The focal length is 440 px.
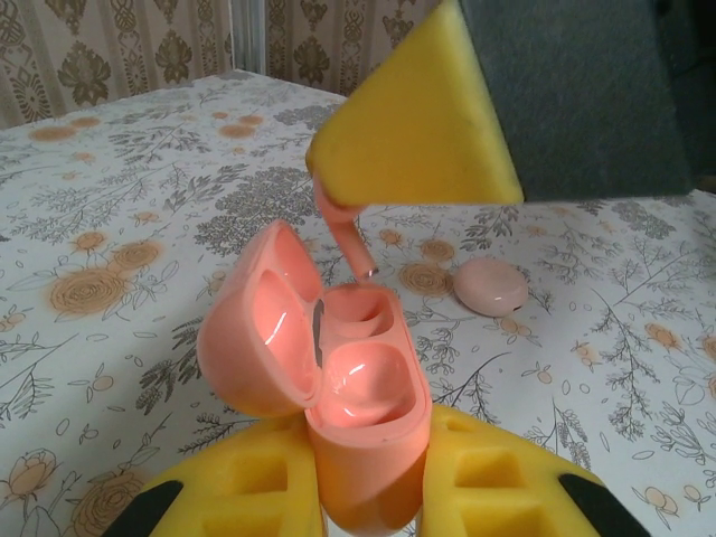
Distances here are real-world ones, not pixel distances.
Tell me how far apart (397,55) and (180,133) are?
1.516 ft

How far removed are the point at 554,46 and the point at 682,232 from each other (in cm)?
44.7

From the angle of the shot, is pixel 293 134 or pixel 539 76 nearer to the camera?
pixel 539 76

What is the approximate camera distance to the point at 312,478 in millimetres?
64

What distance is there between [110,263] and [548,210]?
37.7 centimetres

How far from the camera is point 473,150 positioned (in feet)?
0.24

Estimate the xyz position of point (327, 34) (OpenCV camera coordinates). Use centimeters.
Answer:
(-5.4, -36.7, 67.6)

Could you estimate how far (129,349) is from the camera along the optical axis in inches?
9.25

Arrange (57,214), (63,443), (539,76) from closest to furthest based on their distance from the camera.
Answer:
(539,76) < (63,443) < (57,214)

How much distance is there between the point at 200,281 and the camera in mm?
286

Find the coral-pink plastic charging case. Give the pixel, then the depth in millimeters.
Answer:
[364, 393], 79 millimeters

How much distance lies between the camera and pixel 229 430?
0.20 m

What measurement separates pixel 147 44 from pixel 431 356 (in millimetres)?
586

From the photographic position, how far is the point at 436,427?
0.08 meters

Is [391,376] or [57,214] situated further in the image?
[57,214]

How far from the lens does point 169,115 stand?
510mm

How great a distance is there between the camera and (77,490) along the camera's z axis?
17.6 centimetres

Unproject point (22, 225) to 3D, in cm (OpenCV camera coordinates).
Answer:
(-24.5, -3.2, 31.2)
